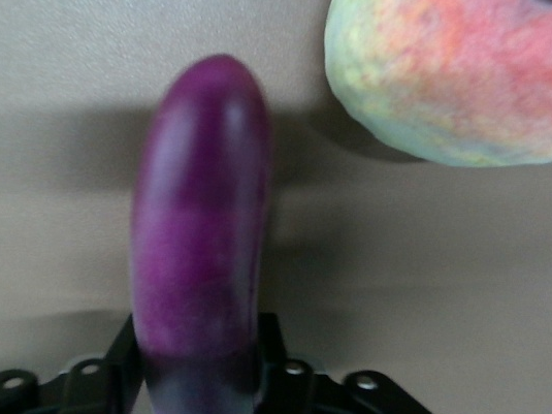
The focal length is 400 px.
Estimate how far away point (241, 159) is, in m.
0.108
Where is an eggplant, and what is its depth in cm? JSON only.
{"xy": [200, 197], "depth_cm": 10.5}
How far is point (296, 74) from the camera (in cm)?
13.8
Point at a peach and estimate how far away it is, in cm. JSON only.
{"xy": [442, 40], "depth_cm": 9.5}
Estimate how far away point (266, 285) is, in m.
0.159
